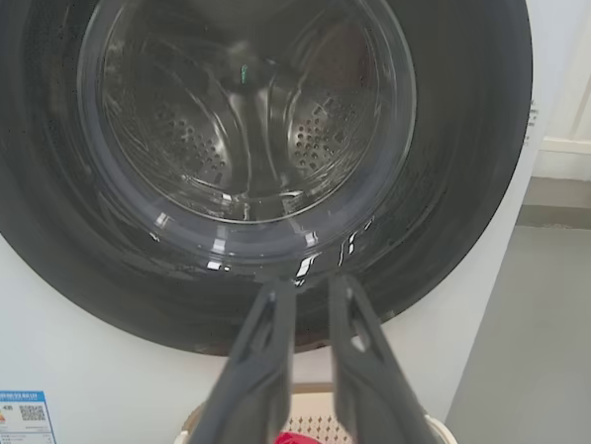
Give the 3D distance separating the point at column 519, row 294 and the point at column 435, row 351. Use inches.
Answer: 22.4 inches
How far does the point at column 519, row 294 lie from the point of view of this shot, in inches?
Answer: 41.6 inches
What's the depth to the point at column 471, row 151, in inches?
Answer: 16.9 inches
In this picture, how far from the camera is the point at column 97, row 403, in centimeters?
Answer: 56.9 centimeters
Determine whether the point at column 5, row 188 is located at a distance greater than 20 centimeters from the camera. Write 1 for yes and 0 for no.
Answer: 1
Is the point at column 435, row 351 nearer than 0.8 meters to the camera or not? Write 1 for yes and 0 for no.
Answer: 1
